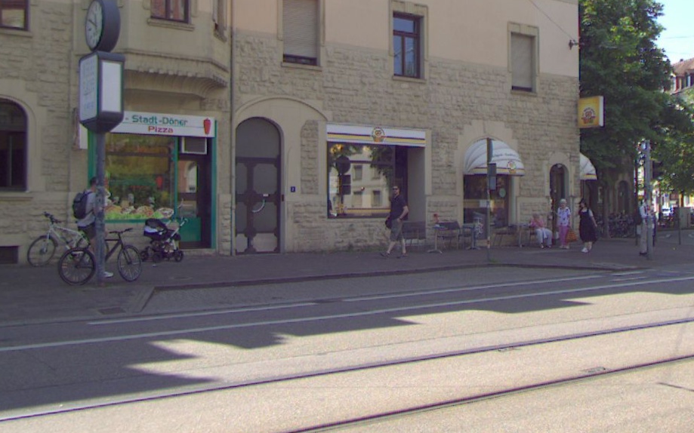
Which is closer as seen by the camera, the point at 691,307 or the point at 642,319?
the point at 642,319

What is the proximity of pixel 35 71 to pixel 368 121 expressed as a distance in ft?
30.3

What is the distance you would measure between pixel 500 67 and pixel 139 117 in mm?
12671

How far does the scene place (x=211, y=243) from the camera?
19.3 metres

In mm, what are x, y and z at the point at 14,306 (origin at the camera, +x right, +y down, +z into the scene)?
(-5101, 1324, 11639)

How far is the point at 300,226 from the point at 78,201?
798 cm

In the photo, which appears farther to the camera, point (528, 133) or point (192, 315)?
point (528, 133)

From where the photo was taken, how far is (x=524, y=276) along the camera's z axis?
16.4 metres

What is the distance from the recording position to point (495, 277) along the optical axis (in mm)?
16315

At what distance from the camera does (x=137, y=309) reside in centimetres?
1166

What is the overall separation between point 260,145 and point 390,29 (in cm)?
582

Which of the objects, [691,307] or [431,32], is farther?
[431,32]

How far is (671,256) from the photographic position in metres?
21.1

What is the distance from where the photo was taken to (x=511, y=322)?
30.3 ft

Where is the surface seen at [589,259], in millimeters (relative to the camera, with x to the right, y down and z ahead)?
(6237, 1077, 19024)

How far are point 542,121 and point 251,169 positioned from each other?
11387 millimetres

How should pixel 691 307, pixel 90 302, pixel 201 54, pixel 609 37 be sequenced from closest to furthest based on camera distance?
pixel 691 307
pixel 90 302
pixel 201 54
pixel 609 37

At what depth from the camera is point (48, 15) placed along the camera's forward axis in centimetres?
1719

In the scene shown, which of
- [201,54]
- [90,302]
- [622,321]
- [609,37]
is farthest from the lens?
[609,37]

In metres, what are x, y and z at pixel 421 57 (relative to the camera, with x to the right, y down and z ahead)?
(2.38, -4.83, 23.26)

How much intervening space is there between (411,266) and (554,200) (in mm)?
11435

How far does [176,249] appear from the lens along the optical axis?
18.8 meters

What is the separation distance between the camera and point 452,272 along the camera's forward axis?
16.9 metres
